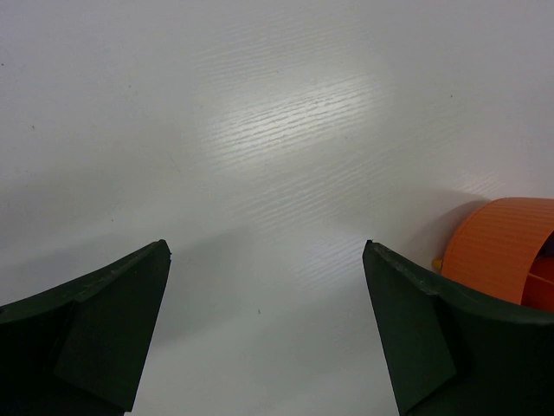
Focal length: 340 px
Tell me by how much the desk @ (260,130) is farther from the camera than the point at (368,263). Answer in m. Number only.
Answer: 0.120
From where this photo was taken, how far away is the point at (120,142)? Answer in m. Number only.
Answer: 0.233
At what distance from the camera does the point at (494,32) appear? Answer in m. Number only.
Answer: 0.320
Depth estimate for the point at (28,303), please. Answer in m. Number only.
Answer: 0.082
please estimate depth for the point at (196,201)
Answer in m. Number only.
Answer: 0.253
